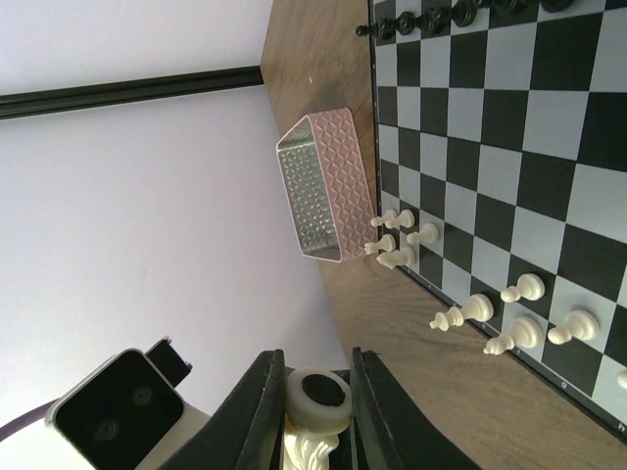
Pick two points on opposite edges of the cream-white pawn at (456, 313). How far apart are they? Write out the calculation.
Physical size ≈ 4.2 cm
Edge pixels: (434, 319), (492, 304)
Size in the image = √((492 − 434)² + (319 − 304)²) = 60 px
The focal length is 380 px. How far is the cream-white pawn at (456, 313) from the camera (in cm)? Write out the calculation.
Depth = focal length × physical size / size in the image = 380 × 4.2 / 60 = 26.6 cm
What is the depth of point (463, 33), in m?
0.230
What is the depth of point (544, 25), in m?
0.183
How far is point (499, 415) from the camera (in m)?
0.314
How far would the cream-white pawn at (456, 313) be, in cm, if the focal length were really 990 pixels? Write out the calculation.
Depth = focal length × physical size / size in the image = 990 × 4.2 / 60 = 69.3 cm
